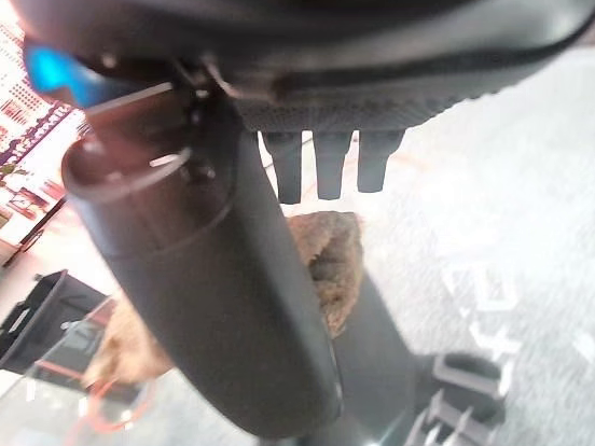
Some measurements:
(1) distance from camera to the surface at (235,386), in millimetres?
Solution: Roughly 81 mm from the viewpoint.
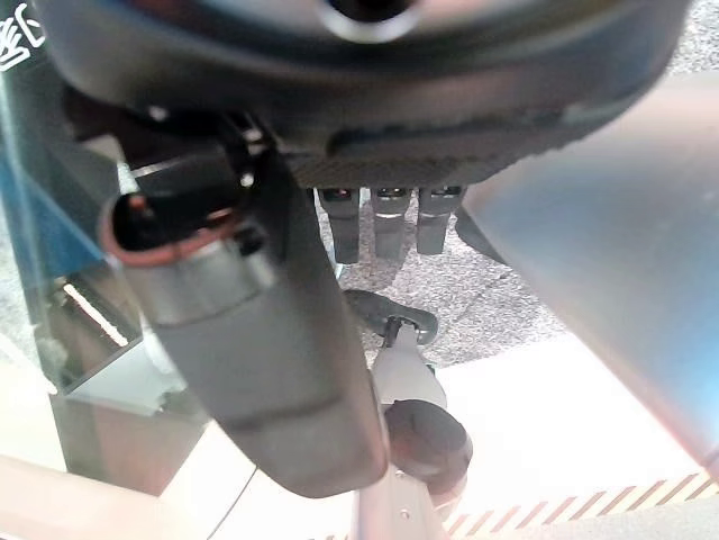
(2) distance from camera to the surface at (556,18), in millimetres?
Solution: Roughly 42 mm from the viewpoint.
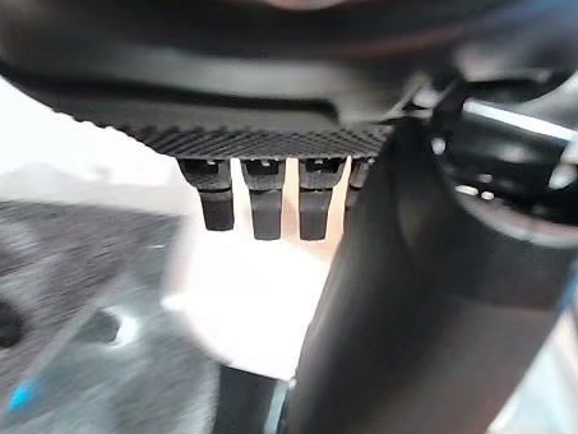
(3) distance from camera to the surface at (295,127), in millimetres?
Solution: Roughly 67 mm from the viewpoint.
